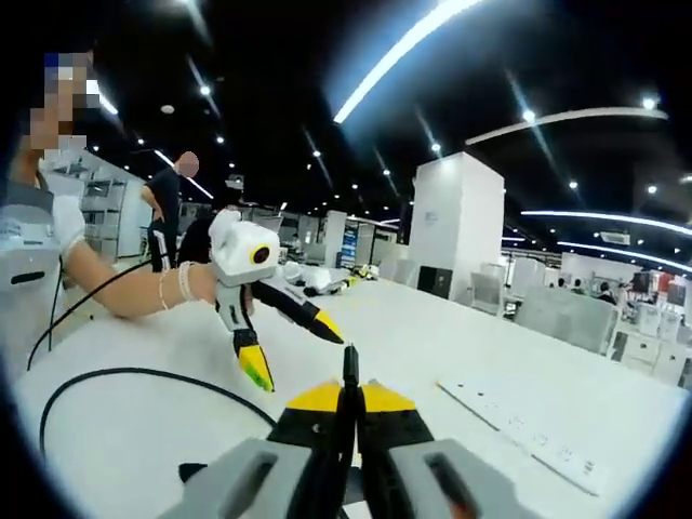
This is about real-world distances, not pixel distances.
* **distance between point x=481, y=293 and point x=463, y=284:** 51.9 centimeters
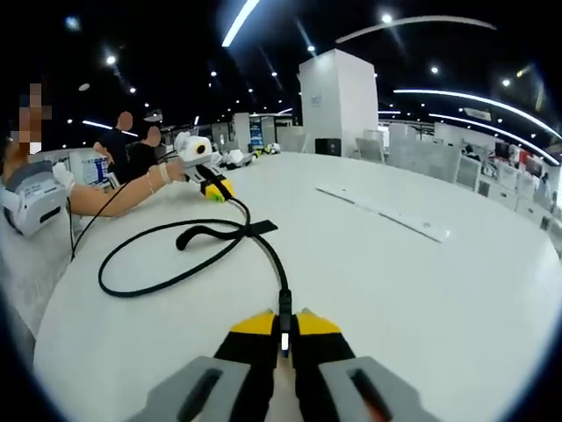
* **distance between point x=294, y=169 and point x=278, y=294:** 61.7 centimeters
